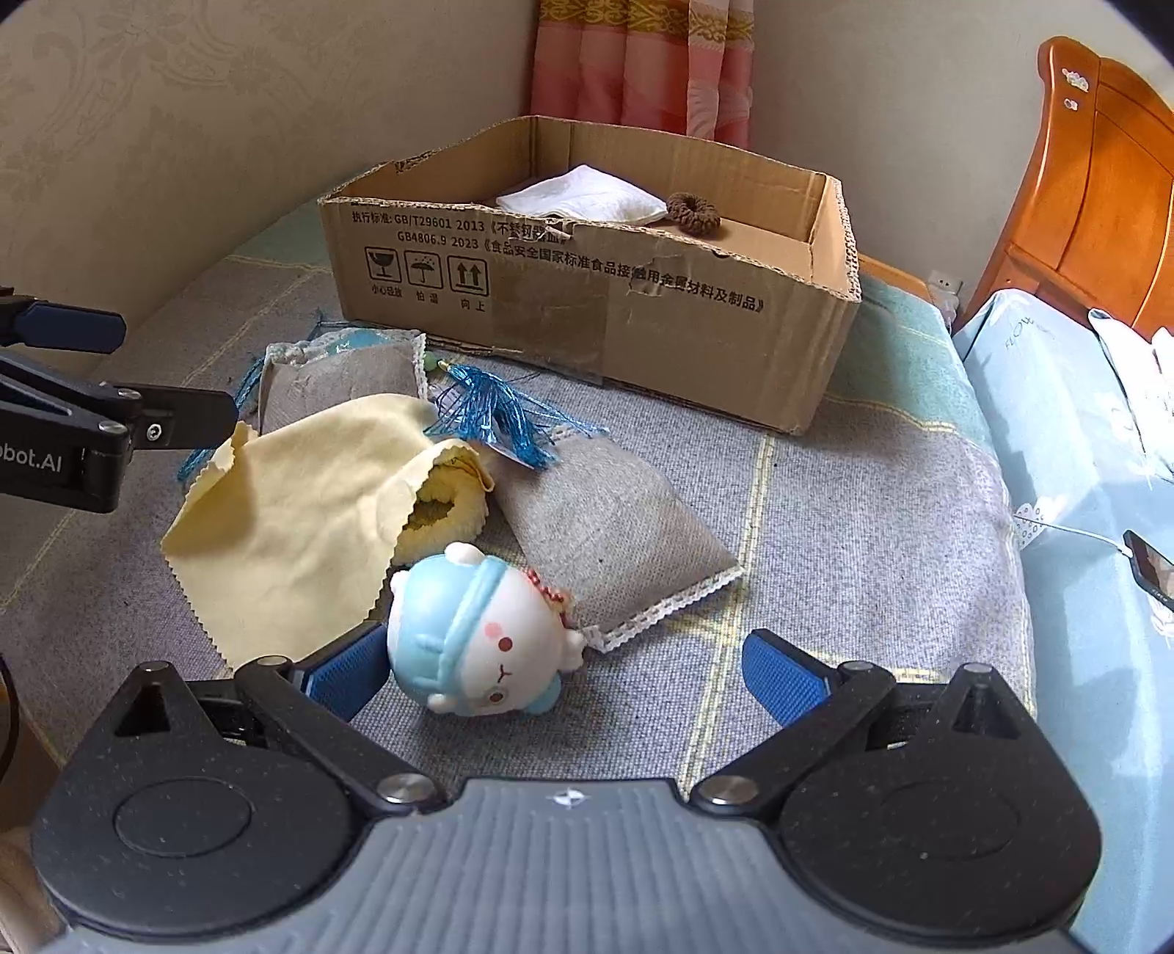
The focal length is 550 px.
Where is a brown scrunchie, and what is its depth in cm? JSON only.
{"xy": [694, 213], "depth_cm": 33.0}
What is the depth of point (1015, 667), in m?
0.167
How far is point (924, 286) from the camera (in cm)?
38.6
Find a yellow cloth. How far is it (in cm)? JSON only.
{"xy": [294, 514], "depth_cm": 18.6}
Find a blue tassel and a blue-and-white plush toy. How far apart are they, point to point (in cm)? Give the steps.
Blue tassel: pixel (500, 419), depth ~ 20.1 cm
Blue-and-white plush toy: pixel (478, 639), depth ~ 11.5 cm
Gap in the image plane ~ 6.1 cm
Depth gap = 20.1 - 11.5 = 8.6 cm
Straight-line distance = sqrt(gap in the image plane**2 + depth gap**2) = sqrt(6.1**2 + 8.6**2) = 10.5 cm
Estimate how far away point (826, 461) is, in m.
0.230
